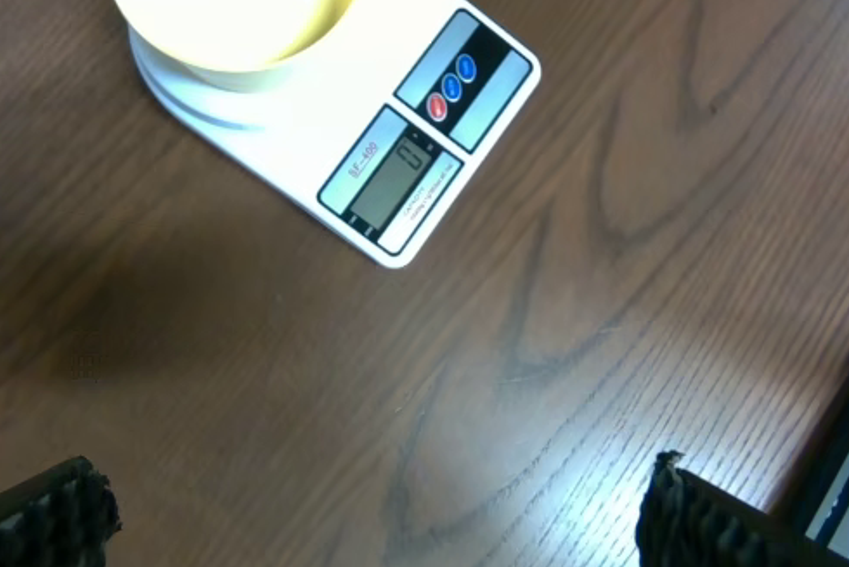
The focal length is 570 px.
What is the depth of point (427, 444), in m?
0.310
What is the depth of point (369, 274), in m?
0.320
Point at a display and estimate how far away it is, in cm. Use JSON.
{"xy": [404, 167], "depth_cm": 31.0}
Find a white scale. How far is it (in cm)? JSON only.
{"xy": [369, 134], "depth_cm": 30.9}
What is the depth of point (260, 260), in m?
0.320
